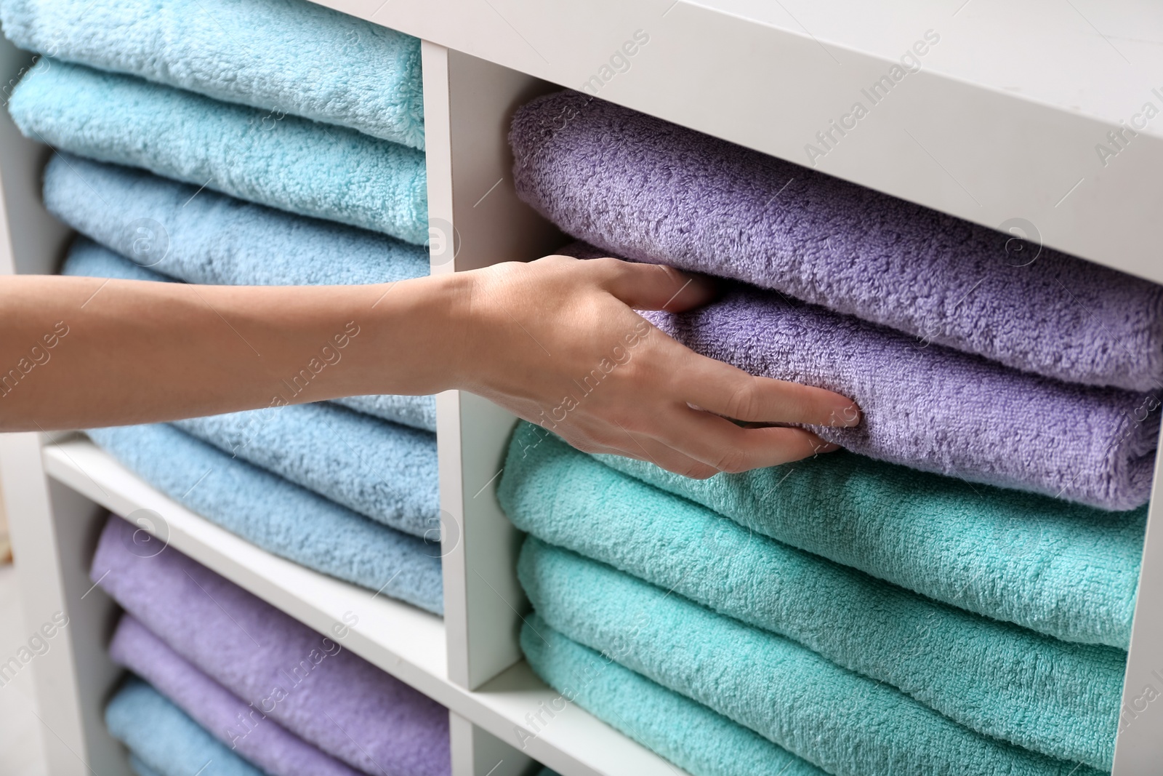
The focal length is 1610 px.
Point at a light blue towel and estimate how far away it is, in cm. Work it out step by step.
Position in the image: (228, 149)
Edge pixels: (15, 93), (427, 201)
Apparent size = √((427 - 15)² + (201 - 93)²) = 426 px
True size ≈ 22.5 cm
Depth = focal length · true size / apparent size = 1610 · 22.5 / 426 = 85.0 cm
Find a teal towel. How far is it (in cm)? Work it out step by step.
Position in the image: (823, 604)
Edge pixels: (507, 473), (1116, 725)
Apparent size = √((1116 - 507)² + (725 - 473)²) = 659 px
True size ≈ 29.8 cm
Depth = focal length · true size / apparent size = 1610 · 29.8 / 659 = 72.8 cm
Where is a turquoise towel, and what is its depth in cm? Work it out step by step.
Position in the image: (941, 537)
Edge pixels: (522, 434), (1137, 588)
Apparent size = √((1137 - 522)² + (588 - 434)²) = 634 px
True size ≈ 26.9 cm
Depth = focal length · true size / apparent size = 1610 · 26.9 / 634 = 68.3 cm
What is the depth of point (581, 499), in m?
0.805
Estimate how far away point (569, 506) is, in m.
0.808
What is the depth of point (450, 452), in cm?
81.0
